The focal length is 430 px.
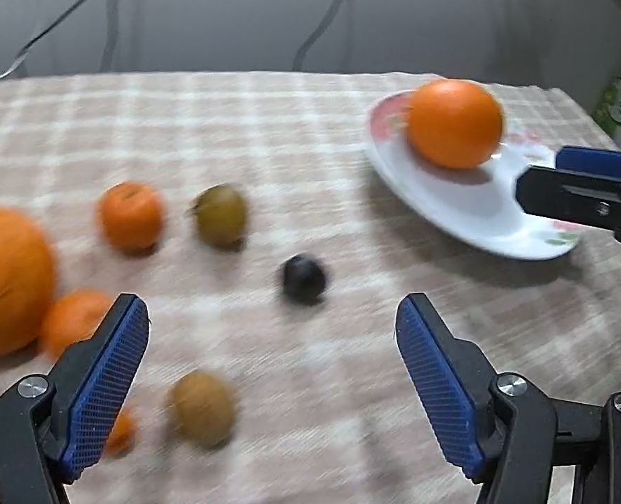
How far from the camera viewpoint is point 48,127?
26.3cm

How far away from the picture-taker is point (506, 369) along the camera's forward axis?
0.698 feet

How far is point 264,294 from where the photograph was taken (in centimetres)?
21.9

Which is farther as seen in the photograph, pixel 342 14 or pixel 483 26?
pixel 483 26

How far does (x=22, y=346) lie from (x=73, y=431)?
123mm

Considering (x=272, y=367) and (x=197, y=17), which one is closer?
(x=272, y=367)

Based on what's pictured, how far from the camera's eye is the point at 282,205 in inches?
10.36

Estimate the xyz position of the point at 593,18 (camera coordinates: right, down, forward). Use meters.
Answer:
(0.544, -0.402, 0.580)

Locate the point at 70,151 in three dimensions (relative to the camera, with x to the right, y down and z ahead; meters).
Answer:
(-0.163, -0.065, 0.253)

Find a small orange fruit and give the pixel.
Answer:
(121, 429)

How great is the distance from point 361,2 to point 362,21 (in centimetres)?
2.9

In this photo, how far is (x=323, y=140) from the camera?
0.32 meters

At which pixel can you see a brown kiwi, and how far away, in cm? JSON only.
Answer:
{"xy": [203, 408], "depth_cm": 15.0}

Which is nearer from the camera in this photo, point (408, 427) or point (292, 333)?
point (408, 427)

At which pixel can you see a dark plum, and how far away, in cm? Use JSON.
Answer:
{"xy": [304, 280], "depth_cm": 20.9}

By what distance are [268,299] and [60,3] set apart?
0.44 metres

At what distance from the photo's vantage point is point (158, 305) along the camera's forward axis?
0.661 feet

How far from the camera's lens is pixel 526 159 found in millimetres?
319

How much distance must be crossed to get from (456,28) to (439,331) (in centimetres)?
59.7

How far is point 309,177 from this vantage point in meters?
0.29

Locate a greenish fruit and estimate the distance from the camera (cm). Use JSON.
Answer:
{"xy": [222, 215], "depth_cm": 21.6}
